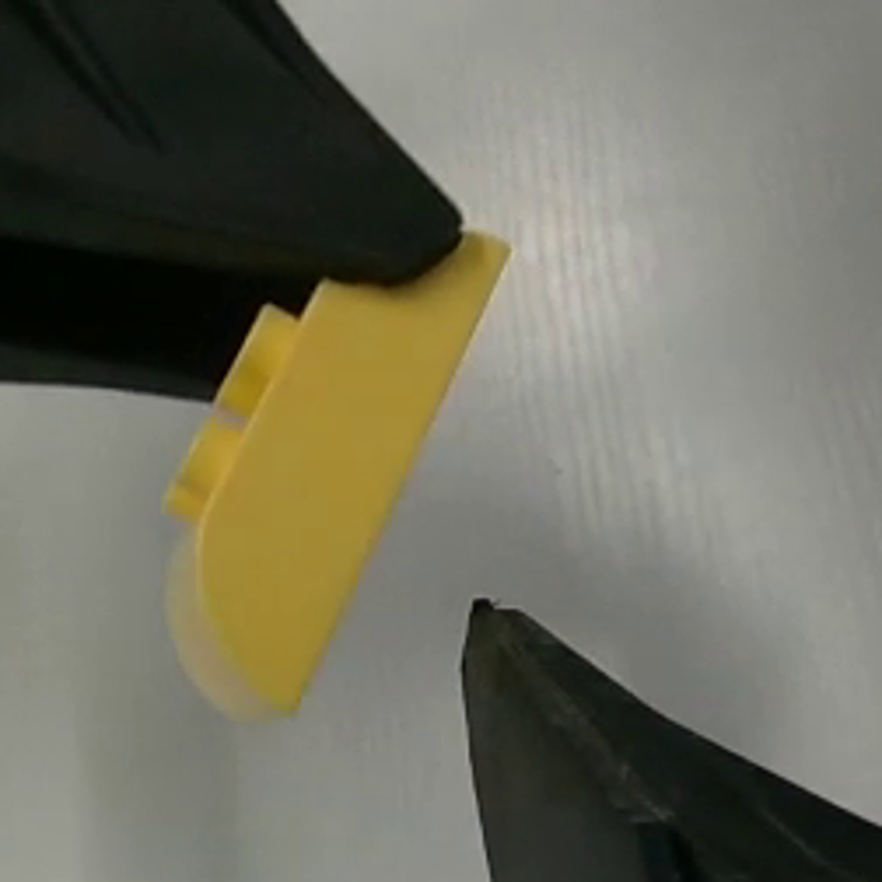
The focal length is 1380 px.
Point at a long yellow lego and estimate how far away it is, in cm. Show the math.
Position in the image: (288, 488)
Edge pixels: (194, 682), (382, 287)
Span in the image = √((382 − 194)² + (682 − 287)²) = 437 px
Physical span ≈ 5.1 cm
Depth = focal length × physical span / span in the image = 1380 × 5.1 / 437 = 16.1 cm
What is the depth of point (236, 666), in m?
0.151
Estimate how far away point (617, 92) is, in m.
0.384
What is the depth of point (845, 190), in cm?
35.2
